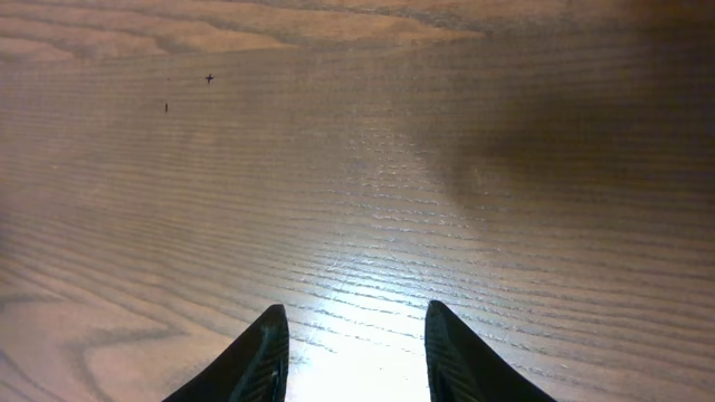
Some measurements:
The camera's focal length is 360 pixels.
Work out how far point column 139, row 201 is from the camera's viewpoint.
Options: 49.0 cm | 24.3 cm | 98.8 cm
24.3 cm
How far does the camera sit from point column 677, row 309?
Options: 29.8 cm | 60.7 cm | 14.6 cm
14.6 cm
Tell me the distance from the camera to point column 627, row 130.
Options: 28.1 cm | 51.3 cm | 15.3 cm
15.3 cm
